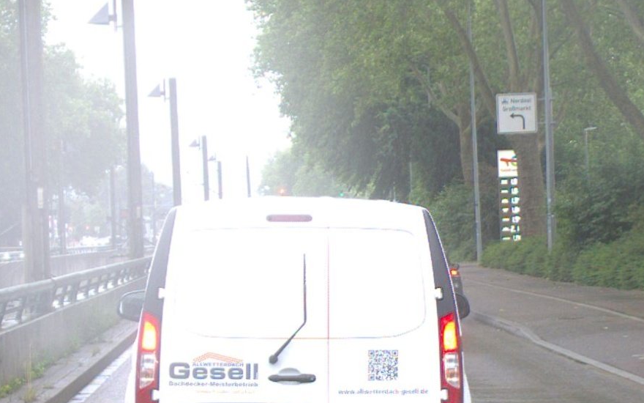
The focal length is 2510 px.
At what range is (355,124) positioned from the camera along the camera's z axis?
12.0 meters

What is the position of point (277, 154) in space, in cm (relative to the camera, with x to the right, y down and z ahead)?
(-21, -22, 1198)

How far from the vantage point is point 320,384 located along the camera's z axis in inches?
470

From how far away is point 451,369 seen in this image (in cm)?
1201

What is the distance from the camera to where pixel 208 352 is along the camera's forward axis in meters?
12.0

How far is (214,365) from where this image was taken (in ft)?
39.2

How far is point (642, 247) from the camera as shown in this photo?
60106mm

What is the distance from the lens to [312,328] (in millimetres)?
11960

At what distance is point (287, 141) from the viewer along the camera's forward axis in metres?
12.1

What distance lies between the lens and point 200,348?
12.0 meters

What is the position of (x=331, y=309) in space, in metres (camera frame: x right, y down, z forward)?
(0.04, 0.51, 11.95)
